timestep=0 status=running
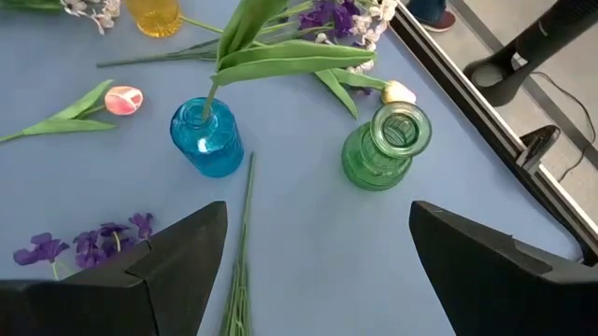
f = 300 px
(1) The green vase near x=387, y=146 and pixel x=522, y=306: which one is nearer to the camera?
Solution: pixel x=522, y=306
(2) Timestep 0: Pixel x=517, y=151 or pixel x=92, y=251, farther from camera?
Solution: pixel x=517, y=151
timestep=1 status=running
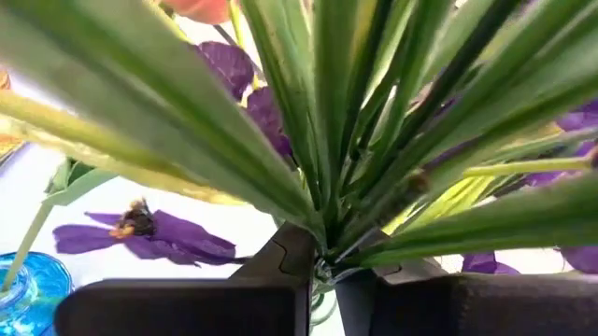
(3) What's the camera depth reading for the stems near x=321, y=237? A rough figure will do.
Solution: 4 inches
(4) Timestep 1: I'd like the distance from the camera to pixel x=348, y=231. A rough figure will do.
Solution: 3 inches
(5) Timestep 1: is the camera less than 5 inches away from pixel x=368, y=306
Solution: yes
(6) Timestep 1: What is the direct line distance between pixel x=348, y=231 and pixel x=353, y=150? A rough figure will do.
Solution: 1 inch
